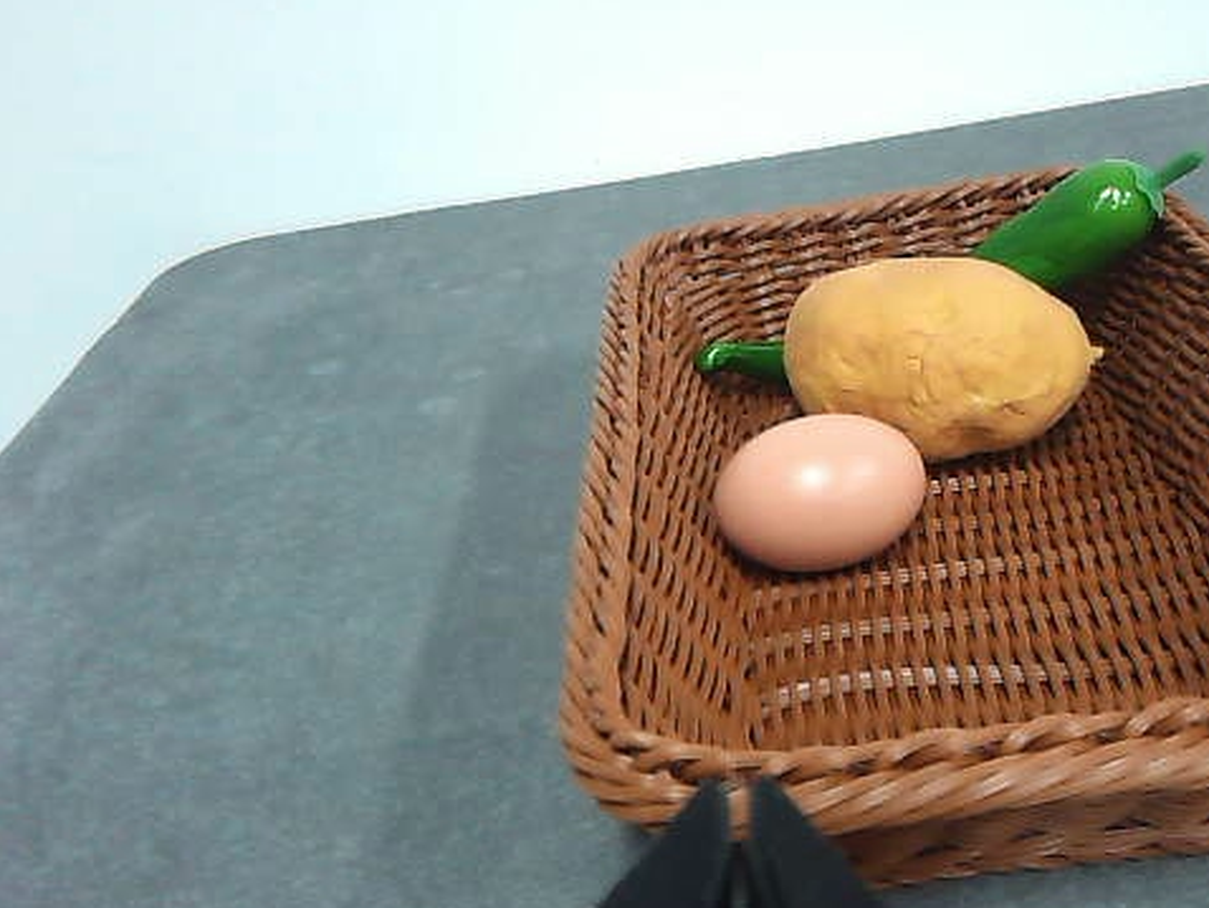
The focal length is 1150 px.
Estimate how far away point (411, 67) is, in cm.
65.8
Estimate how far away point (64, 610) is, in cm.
38.8
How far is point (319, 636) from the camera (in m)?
0.36
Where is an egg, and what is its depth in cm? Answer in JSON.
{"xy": [820, 489], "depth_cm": 31.0}
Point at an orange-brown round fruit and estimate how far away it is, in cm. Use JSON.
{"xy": [937, 355], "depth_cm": 33.3}
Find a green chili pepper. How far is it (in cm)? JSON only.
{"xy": [1076, 218], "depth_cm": 37.9}
